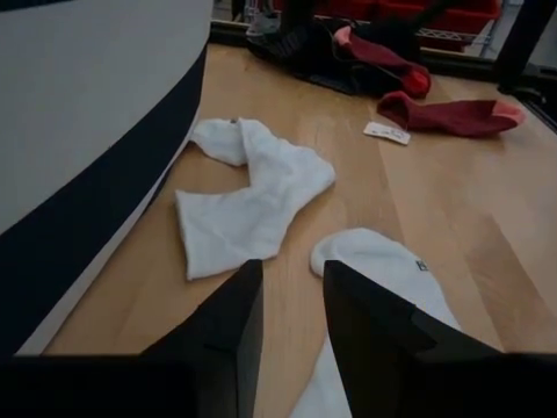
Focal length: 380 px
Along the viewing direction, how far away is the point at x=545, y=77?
About 62 centimetres.

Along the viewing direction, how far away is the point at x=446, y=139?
About 43 centimetres.

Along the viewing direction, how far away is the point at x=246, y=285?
About 9 centimetres.

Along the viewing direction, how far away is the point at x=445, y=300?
About 24 centimetres.

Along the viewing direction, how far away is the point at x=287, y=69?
About 56 centimetres.

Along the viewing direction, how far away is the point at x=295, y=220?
About 28 centimetres.

